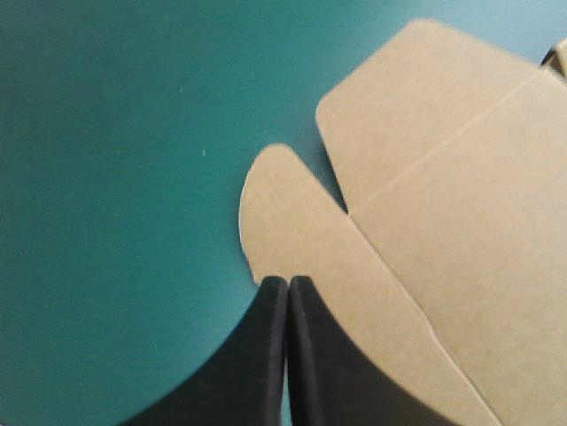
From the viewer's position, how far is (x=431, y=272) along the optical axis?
328mm

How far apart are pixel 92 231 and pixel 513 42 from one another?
438 mm

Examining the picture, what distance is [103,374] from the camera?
14.55 inches

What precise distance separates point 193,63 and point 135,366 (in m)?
0.295

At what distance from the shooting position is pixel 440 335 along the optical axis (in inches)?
12.57

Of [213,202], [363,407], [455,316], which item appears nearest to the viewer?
[363,407]

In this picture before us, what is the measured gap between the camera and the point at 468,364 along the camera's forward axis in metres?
0.309

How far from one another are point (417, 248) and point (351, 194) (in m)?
0.070

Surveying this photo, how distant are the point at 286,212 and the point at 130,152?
6.83 inches

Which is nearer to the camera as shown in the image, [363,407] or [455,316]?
[363,407]

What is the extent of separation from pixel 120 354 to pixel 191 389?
1.132ft

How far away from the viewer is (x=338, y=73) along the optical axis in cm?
43.2

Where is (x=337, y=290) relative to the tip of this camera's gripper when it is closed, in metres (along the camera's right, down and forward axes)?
(0.042, 0.046, 0.227)

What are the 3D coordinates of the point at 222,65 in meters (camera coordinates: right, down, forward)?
(-0.062, -0.131, 0.453)

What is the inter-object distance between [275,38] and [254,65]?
3.8 cm

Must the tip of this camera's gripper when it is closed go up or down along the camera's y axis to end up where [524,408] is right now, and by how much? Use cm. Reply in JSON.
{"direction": "down", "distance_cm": 11.0}

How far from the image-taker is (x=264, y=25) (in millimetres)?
466

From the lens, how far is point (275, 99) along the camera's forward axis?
1.420 feet

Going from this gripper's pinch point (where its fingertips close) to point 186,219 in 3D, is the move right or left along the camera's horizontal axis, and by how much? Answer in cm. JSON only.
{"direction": "left", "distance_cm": 9.0}

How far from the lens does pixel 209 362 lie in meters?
0.078

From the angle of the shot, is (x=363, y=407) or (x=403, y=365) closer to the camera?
(x=363, y=407)

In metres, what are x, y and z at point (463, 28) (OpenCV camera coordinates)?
(0.178, -0.161, 0.434)

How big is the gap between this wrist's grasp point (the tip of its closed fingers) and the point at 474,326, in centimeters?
23.9

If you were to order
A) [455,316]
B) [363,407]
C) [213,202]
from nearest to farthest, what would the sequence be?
[363,407] < [455,316] < [213,202]

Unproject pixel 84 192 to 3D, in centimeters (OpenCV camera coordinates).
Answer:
(-19.3, 0.0, 42.9)

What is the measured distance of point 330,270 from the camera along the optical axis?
355mm

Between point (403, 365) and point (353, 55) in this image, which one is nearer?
point (403, 365)
